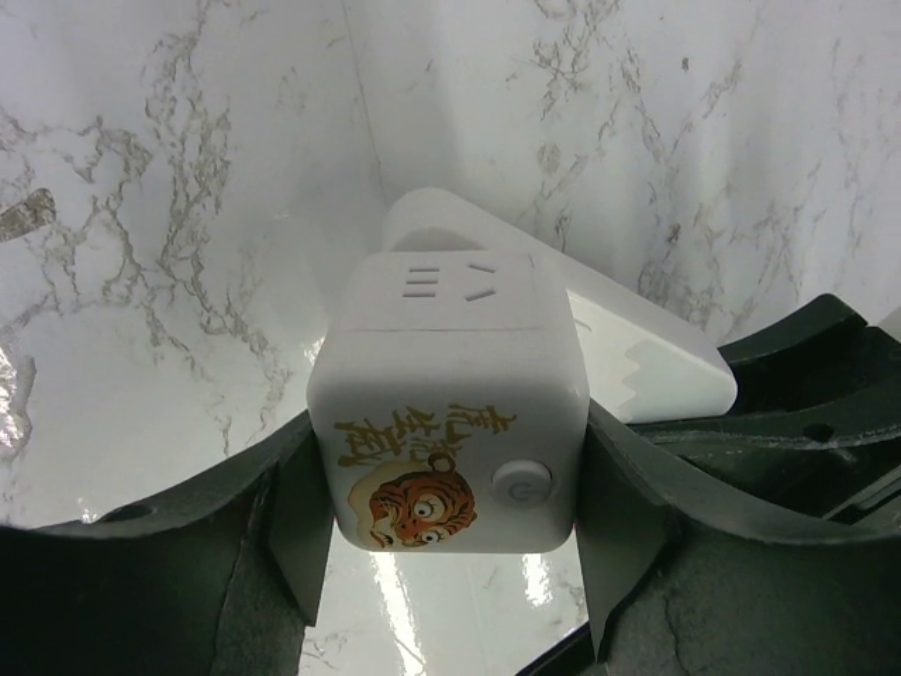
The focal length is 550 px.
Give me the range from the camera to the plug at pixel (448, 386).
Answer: 4.1 inches
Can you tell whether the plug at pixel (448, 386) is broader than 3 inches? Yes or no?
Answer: no
